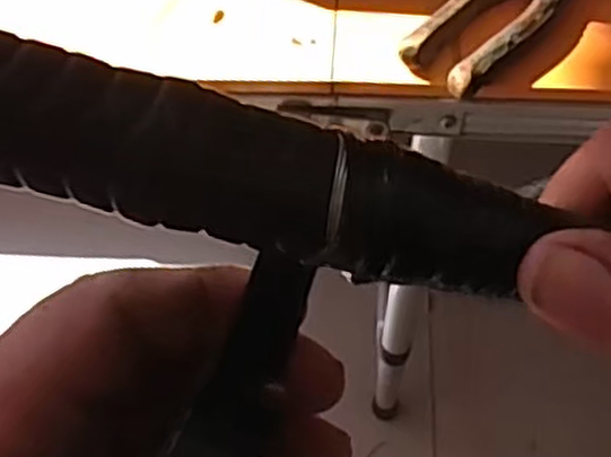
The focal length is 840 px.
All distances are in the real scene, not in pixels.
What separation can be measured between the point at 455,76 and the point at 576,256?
0.24 m

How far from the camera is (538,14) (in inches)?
16.36

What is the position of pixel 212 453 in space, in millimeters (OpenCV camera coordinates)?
(-20, 48, 187)

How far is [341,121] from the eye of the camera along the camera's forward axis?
0.44m

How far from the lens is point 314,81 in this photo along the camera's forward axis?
41.8cm

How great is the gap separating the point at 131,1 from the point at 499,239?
331mm

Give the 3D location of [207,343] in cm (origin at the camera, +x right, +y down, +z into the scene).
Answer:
(-2.2, 2.5, 18.7)

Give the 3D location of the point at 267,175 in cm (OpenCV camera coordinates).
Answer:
(-0.8, -1.1, 16.6)

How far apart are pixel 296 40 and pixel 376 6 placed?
5.1 cm

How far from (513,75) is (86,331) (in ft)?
0.95

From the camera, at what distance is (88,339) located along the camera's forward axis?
0.584 feet

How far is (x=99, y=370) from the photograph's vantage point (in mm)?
178

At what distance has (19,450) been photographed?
0.542 ft

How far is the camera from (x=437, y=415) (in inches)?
34.52

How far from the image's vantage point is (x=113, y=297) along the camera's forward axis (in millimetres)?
182

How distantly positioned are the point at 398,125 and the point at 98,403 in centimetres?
29.7

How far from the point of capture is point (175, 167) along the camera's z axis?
0.15 m
